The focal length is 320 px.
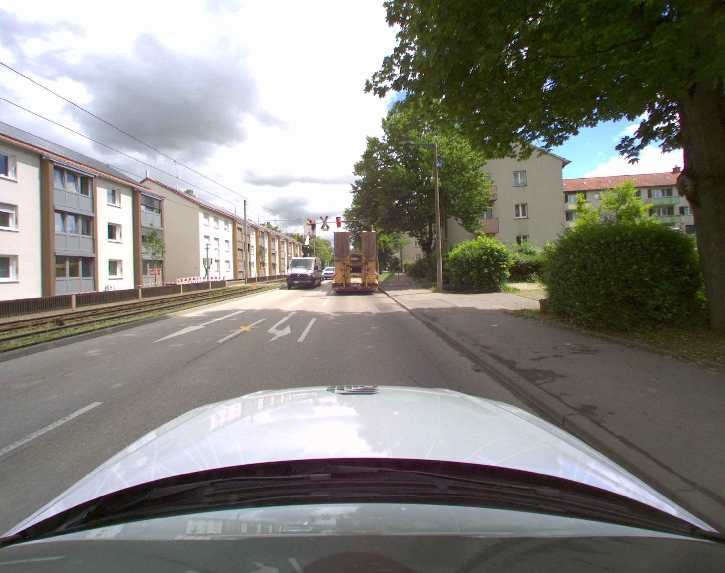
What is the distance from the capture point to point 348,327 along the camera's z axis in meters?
8.26

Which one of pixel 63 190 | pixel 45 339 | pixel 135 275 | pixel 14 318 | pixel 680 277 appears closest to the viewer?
pixel 680 277

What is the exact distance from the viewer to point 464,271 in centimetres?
1608

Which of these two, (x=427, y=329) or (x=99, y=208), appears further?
(x=99, y=208)

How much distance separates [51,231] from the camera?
17.1 m

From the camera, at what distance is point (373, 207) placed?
24193mm

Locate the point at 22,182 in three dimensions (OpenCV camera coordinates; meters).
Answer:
(-18.30, -5.51, 15.94)

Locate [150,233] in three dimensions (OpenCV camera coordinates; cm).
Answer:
(-1535, -375, 2212)

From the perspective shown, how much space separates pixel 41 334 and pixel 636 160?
47.5 feet

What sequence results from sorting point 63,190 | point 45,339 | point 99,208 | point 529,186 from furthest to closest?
point 529,186 → point 99,208 → point 63,190 → point 45,339

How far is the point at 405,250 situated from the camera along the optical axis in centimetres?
6262

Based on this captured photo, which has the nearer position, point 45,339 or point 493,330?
point 493,330

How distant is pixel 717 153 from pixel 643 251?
5.75 ft

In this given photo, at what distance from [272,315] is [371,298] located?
6184 millimetres

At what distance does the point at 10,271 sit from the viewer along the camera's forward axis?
620 inches

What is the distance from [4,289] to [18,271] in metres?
1.15

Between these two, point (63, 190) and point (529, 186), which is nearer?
point (63, 190)

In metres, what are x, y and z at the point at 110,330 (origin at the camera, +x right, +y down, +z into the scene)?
(-6.14, 1.06, 7.55)

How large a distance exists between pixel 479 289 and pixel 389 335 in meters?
9.79

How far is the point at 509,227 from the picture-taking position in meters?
26.1

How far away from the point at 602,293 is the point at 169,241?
38136 mm

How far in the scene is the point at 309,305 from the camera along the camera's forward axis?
13.1 m

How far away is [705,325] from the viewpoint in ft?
17.5
